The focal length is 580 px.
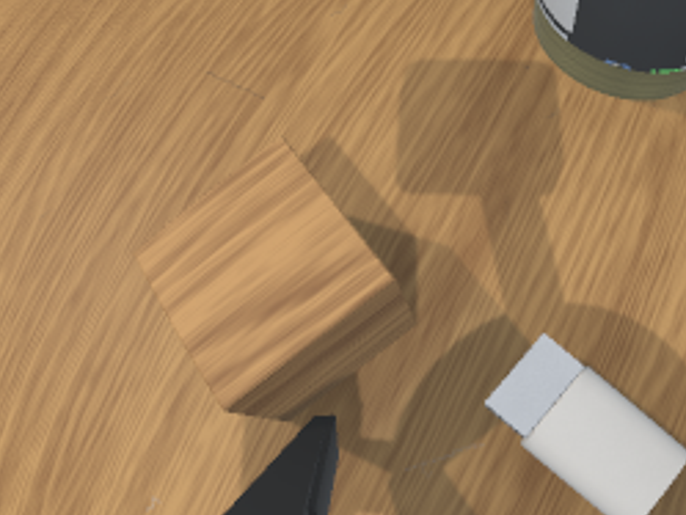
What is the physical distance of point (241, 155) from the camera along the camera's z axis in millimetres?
179

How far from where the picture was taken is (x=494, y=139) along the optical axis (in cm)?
16.2

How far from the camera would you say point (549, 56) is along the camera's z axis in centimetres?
16.6

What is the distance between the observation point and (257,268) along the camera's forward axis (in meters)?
0.117

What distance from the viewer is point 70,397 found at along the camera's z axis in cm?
16.6

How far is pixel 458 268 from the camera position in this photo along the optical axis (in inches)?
5.98

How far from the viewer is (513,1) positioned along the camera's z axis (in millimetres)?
177

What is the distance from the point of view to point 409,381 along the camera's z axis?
0.145 meters
